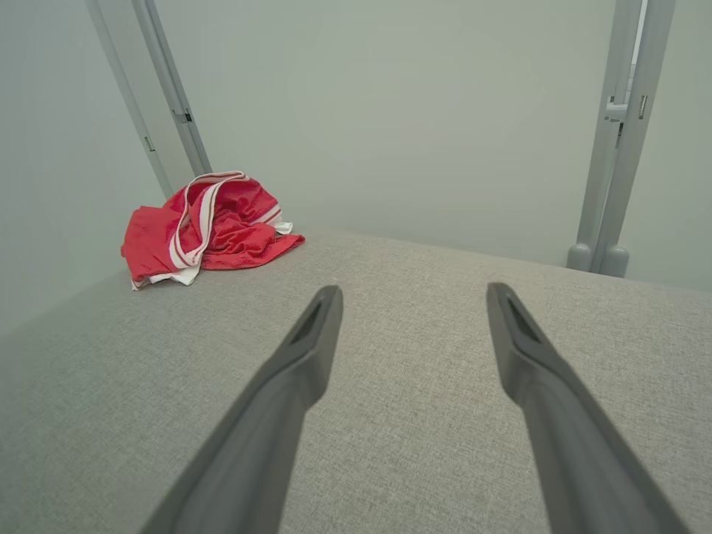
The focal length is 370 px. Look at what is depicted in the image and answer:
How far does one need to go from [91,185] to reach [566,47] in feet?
3.058

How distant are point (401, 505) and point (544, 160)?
0.581 m

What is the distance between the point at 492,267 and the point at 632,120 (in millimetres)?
361

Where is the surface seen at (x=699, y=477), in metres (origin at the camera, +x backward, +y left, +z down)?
(-0.172, -0.186, 0.115)

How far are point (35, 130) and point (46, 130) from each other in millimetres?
18

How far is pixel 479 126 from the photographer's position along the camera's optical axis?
2.028ft

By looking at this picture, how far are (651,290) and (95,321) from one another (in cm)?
56.7

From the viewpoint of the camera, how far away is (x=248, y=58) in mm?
801

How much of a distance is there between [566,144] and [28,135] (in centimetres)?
95.8

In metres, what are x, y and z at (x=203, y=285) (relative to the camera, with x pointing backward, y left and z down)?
(-0.439, 0.171, 0.022)

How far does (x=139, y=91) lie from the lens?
0.878m

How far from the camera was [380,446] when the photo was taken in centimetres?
22.3

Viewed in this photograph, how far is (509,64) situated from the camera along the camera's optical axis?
1.804 ft

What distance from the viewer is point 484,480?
19.5 cm

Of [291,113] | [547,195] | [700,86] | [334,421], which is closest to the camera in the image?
[334,421]

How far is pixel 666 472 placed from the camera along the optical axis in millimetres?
178

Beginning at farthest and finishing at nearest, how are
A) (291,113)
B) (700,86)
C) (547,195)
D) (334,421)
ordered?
1. (291,113)
2. (547,195)
3. (700,86)
4. (334,421)

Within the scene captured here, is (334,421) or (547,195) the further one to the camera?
(547,195)

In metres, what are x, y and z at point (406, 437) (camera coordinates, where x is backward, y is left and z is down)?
(-0.226, -0.032, 0.106)

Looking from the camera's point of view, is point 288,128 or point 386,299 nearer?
point 386,299

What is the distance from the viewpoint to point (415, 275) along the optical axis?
0.387 meters

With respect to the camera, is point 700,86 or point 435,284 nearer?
point 435,284

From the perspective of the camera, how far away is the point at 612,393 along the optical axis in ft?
0.731
